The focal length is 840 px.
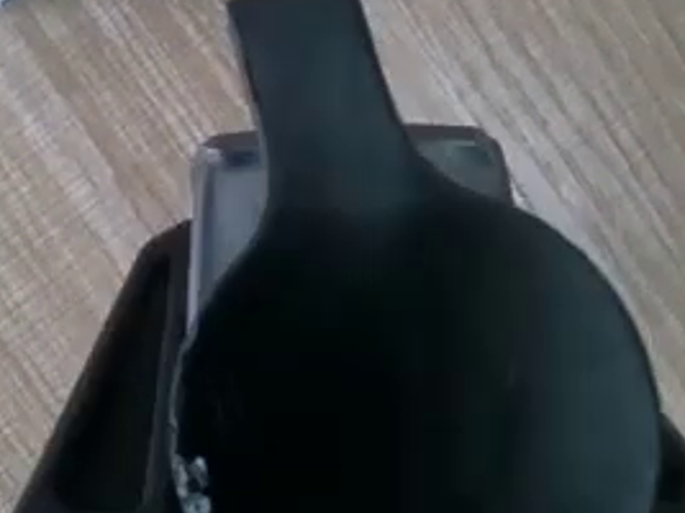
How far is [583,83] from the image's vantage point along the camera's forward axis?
19.0cm

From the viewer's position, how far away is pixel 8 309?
0.18m

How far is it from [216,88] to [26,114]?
4.2cm

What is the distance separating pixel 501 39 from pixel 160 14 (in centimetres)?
7.4

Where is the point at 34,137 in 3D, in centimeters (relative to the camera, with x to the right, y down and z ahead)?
(-6.7, -2.6, 17.9)

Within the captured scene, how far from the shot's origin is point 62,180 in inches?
7.10

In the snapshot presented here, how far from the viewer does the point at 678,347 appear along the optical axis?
0.19 metres

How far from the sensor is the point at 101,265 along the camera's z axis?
0.596ft

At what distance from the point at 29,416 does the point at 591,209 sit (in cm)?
13.3

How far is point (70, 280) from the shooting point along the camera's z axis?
18.1cm

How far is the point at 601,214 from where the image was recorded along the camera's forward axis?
192mm

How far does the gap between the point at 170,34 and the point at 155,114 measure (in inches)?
0.68

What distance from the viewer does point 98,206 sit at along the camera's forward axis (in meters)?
0.18

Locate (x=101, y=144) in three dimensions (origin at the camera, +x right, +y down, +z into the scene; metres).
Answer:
(-0.053, -0.024, 0.181)

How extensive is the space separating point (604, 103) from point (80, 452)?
0.14 m

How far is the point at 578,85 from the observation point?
19.0 centimetres

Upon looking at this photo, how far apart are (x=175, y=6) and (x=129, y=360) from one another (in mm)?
107

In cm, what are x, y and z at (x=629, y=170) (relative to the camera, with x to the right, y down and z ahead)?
(6.2, -1.9, 19.2)
